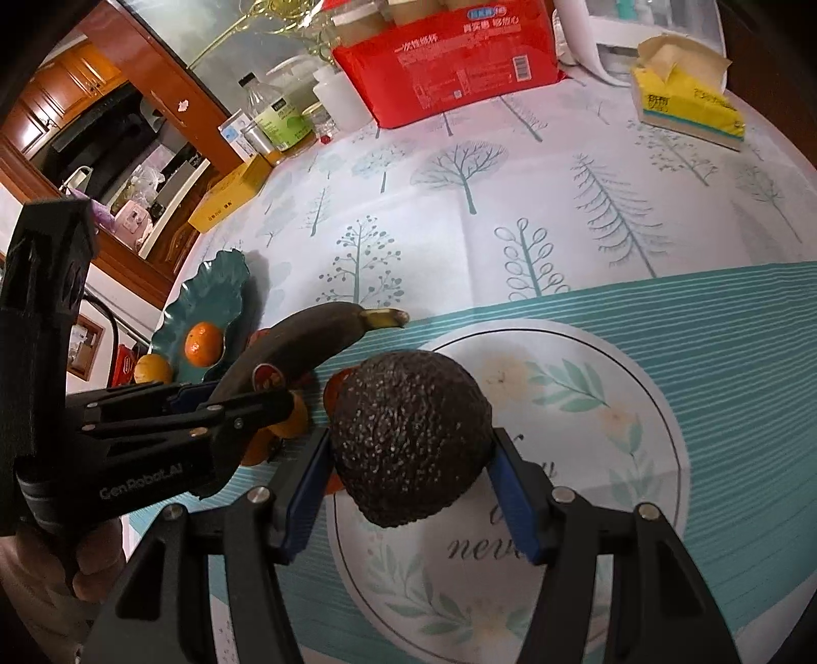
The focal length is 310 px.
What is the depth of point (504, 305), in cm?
18.0
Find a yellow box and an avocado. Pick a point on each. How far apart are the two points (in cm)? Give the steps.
Yellow box: at (248, 178), depth ≈ 43.3 cm
Avocado: at (412, 434), depth ≈ 9.6 cm
Gap in the image plane ≈ 43.6 cm
Depth gap = 43.3 - 9.6 = 33.7 cm
Total distance = √(gap in the image plane² + depth gap²) = √(43.6² + 33.7²) = 55.1 cm
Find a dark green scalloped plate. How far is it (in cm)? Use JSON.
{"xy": [211, 296], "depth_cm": 33.6}
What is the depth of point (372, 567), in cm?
14.4
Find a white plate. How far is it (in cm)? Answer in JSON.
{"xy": [443, 584], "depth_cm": 12.7}
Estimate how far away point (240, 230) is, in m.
0.409
